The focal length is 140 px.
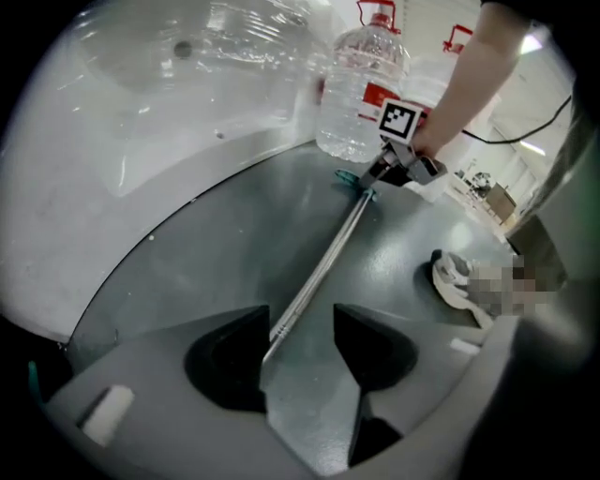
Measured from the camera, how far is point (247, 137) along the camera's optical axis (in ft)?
0.898

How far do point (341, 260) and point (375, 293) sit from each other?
67 millimetres

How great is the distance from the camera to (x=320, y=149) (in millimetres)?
470

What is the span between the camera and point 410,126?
15.6cm

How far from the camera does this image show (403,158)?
0.195 meters

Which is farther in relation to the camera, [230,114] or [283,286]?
[230,114]

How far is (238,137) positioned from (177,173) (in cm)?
15.0

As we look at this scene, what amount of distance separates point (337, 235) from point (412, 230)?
0.604 feet

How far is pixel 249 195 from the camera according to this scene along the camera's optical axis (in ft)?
0.862

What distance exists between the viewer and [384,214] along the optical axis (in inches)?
11.10

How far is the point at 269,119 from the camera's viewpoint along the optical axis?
28.9cm

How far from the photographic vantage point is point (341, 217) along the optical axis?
0.841 ft

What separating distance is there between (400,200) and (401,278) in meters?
0.248

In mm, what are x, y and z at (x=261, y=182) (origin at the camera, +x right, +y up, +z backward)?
(-92, 126, -295)

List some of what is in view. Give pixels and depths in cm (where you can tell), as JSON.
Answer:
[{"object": "pole", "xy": [314, 273], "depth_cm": 18.3}, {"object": "pale curved wall", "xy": [142, 123]}]

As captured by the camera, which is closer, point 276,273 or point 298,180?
point 276,273

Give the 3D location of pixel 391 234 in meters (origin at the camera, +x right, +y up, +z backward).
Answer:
(0.171, 0.008, -0.246)

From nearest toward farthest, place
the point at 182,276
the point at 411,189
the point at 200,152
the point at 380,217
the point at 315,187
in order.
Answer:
the point at 182,276
the point at 200,152
the point at 380,217
the point at 315,187
the point at 411,189
